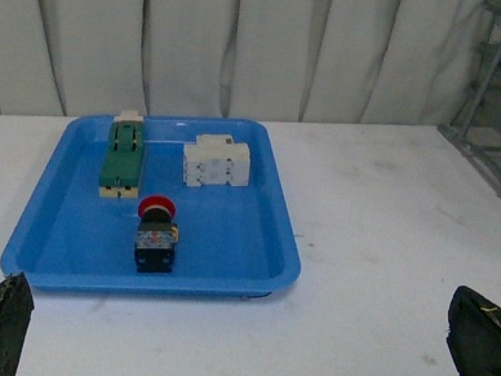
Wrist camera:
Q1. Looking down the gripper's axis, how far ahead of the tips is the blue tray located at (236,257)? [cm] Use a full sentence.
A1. Projected onto the approach axis, the distance from the fingertips to the blue tray located at (236,257) comes to 31.9 centimeters.

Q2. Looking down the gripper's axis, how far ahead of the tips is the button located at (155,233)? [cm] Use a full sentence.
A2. Projected onto the approach axis, the distance from the fingertips to the button located at (155,233) comes to 30.9 centimeters.

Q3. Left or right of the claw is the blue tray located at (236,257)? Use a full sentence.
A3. To grasp the blue tray located at (236,257), the jaws have to slide right.

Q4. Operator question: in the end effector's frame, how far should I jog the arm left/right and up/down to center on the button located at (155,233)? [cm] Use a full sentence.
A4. The alignment correction needed for the button located at (155,233) in the gripper frame is 3.5 centimeters to the left and 21.8 centimeters down.

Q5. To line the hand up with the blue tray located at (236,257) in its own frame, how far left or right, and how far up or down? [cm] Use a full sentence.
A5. The sideways and vertical offset from the gripper's axis to the blue tray located at (236,257) is 4.3 centimeters to the right and 25.5 centimeters down.

